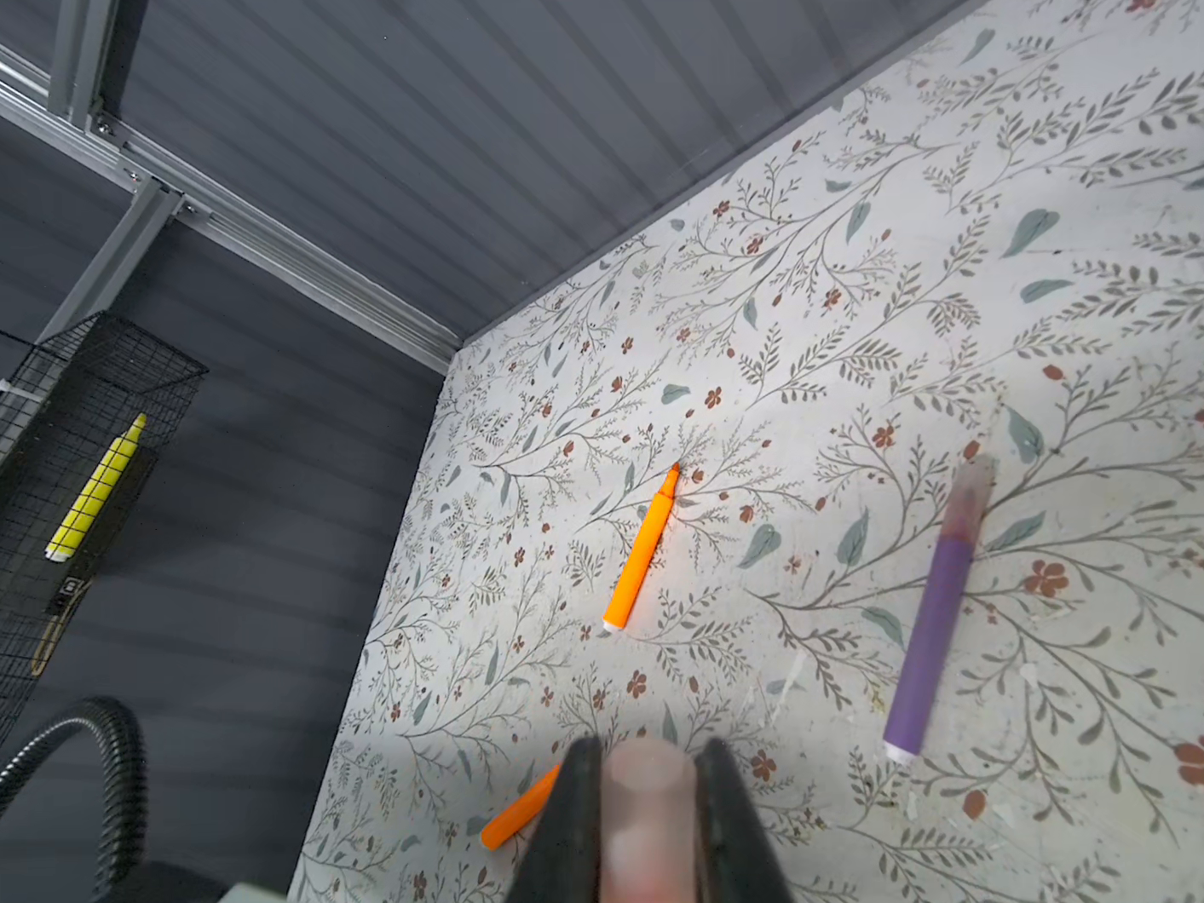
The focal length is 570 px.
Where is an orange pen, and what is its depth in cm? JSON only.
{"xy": [514, 818], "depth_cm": 39.5}
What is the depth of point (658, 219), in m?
0.62
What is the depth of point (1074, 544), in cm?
24.8
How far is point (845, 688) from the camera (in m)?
0.29
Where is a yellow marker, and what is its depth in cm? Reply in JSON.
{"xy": [77, 524], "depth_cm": 45.3}
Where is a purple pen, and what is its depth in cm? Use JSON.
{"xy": [974, 481], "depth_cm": 28.0}
